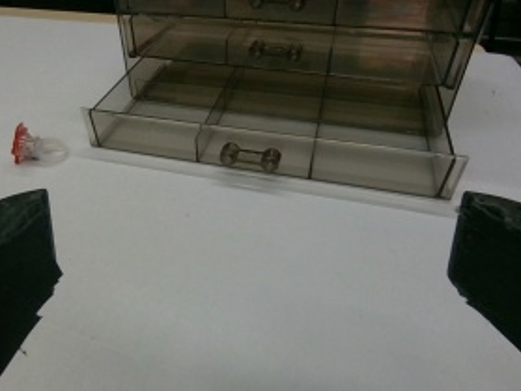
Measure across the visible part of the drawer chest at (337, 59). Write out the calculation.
Actual size ≈ 23.4 cm
Edge pixels: (119, 27), (461, 78)
Apparent size = √((461 - 119)² + (78 - 27)²) = 346 px
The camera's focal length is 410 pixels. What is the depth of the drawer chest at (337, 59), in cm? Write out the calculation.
Depth = focal length × actual size / apparent size = 410 × 23.4 / 346 = 27.7 cm
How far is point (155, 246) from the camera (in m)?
0.208
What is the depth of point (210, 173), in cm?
25.5
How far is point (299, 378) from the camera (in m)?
0.153
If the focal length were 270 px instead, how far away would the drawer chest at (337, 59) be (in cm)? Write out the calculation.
Depth = focal length × actual size / apparent size = 270 × 23.4 / 346 = 18.3 cm
